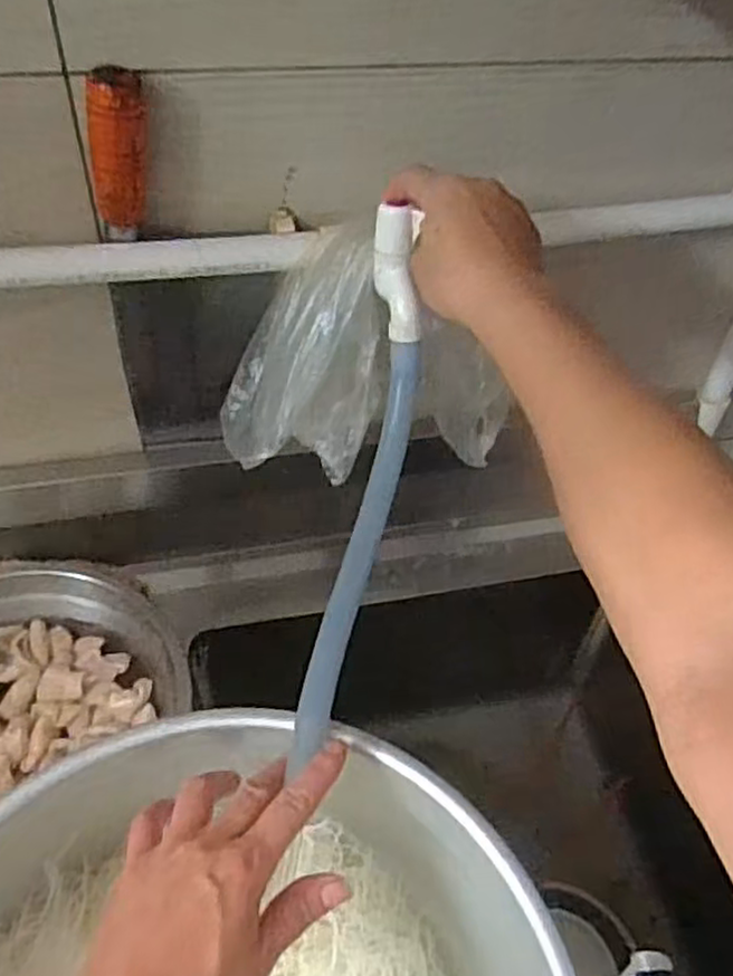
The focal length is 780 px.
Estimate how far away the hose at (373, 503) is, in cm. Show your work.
Edge pixels: (406, 205), (314, 754)
Real size ~ 34.7 cm
Size in pixels = sqrt((406 - 314)**2 + (754 - 205)**2) = 557 px
Distance = focal length * real size / size in pixels = 780 * 34.7 / 557 = 48.6 cm
